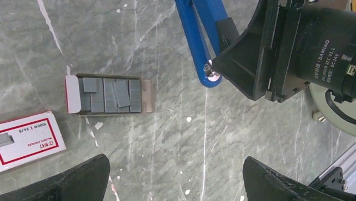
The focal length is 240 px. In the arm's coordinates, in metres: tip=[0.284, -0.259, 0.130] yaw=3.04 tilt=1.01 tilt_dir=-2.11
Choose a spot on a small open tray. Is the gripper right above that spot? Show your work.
Small open tray: pixel (148, 96)
Where the gripper would land: (114, 146)
Error right in the picture ~ 0.036 m
Error up in the picture ~ 0.055 m
Picture right, in the arm's axes = (cos(yaw), sin(yaw)) = (cos(3.04), sin(3.04)) = (-0.995, 0.101)
Picture up, in the arm's axes = (-sin(yaw), cos(yaw)) = (-0.101, -0.995)
Move = error right * picture right + error up * picture up = 0.036 * (-0.995, 0.101) + 0.055 * (-0.101, -0.995) = (-0.041, -0.051) m
Goal = tip + move = (0.284, -0.259) + (-0.041, -0.051) = (0.243, -0.310) m
Length of the move = sqrt((-0.041)**2 + (-0.051)**2) = 0.065 m
Lined up (within 0.02 m)? 0.065 >= 0.02, so no
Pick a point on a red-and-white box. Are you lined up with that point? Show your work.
Red-and-white box: pixel (8, 143)
Where the gripper would land: (114, 146)
Error right in the picture ~ -0.092 m
Error up in the picture ~ 0.007 m
Picture right, in the arm's axes = (cos(yaw), sin(yaw)) = (cos(3.04), sin(3.04)) = (-0.995, 0.101)
Picture up, in the arm's axes = (-sin(yaw), cos(yaw)) = (-0.101, -0.995)
Move = error right * picture right + error up * picture up = -0.092 * (-0.995, 0.101) + 0.007 * (-0.101, -0.995) = (0.091, -0.016) m
Goal = tip + move = (0.284, -0.259) + (0.091, -0.016) = (0.375, -0.275) m
Length of the move = sqrt(0.091**2 + (-0.016)**2) = 0.092 m
Lined up (within 0.02 m)? 0.092 >= 0.02, so no
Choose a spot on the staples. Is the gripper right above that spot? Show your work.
Staples: pixel (110, 95)
Where the gripper would land: (114, 146)
Error right in the picture ~ -0.007 m
Error up in the picture ~ 0.054 m
Picture right, in the arm's axes = (cos(yaw), sin(yaw)) = (cos(3.04), sin(3.04)) = (-0.995, 0.101)
Picture up, in the arm's axes = (-sin(yaw), cos(yaw)) = (-0.101, -0.995)
Move = error right * picture right + error up * picture up = -0.007 * (-0.995, 0.101) + 0.054 * (-0.101, -0.995) = (0.002, -0.054) m
Goal = tip + move = (0.284, -0.259) + (0.002, -0.054) = (0.286, -0.313) m
Length of the move = sqrt(0.002**2 + (-0.054)**2) = 0.054 m
Lined up (within 0.02 m)? 0.054 >= 0.02, so no
